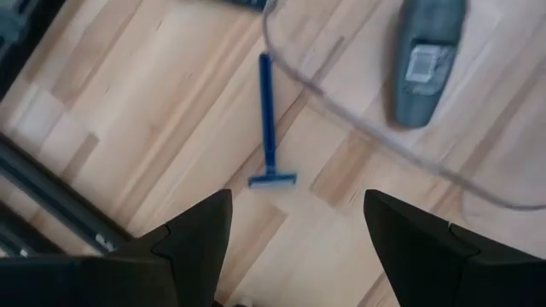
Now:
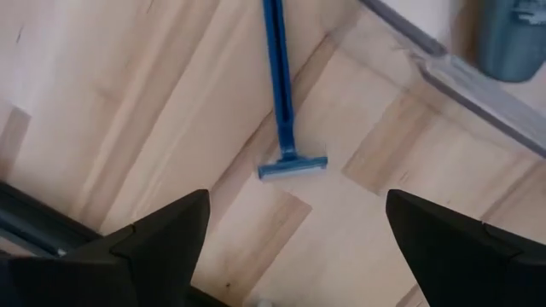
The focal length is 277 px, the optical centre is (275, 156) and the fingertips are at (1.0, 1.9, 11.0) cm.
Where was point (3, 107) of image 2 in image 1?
[84, 133]
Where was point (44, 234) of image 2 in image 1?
[88, 220]
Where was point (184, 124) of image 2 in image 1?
[201, 149]
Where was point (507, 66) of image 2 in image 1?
[412, 117]
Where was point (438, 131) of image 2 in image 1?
[376, 162]
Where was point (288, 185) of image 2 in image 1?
[270, 195]
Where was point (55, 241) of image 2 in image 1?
[95, 228]
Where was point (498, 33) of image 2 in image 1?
[402, 100]
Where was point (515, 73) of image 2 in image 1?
[418, 121]
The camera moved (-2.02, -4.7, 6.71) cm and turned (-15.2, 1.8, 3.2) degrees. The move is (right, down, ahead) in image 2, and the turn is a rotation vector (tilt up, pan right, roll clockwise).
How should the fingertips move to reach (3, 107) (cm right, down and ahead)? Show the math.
Same point in image 1: (84, 133)
Lens distortion: small
With the camera's turn undone = (84, 133) rotated by (15.2, -1.8, -3.2) degrees = (56, 66)
Parallax in x = 56 - 3 = 53 px
Pixels from centre = 56 - 275 = -219 px
Depth = (focal length * move right - pixels from centre * move ahead) / parallax = (277 * (-2.02) - (-219) * 6.71) / 53 = (-559.54 - (-1469.49)) / 53 = 909.95 / 53 = 17.2 cm
Right of the camera: about -17.1 cm
Down from the camera: about -3.0 cm
From the fingertips = (right, down, depth) - fingertips = (-17.1, -3.0, 17.2) - (1.0, 1.9, 11.0) = (-18.1, -4.9, 6.2) cm
Between the fingers? no
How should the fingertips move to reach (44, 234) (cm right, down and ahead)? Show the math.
Same point in image 1: (88, 220)
Lens distortion: small
With the camera's turn undone = (88, 220) rotated by (15.2, -1.8, -3.2) degrees = (83, 156)
Parallax in y = 156 - 234 = -78 px
Pixels from centre = 156 - 156 = 0 px
Depth = (focal length * move down - pixels from centre * move ahead) / parallax = (277 * (-4.7) - 0 * 6.71) / (-78) = (-1301.9 - 0) / (-78) = -1301.9 / (-78) = 16.7 cm
Right of the camera: about -14.1 cm
Down from the camera: about 4.8 cm
From the fingertips = (right, down, depth) - fingertips = (-14.1, 4.8, 16.7) - (1.0, 1.9, 11.0) = (-15.1, 2.9, 5.7) cm
Between the fingers? no
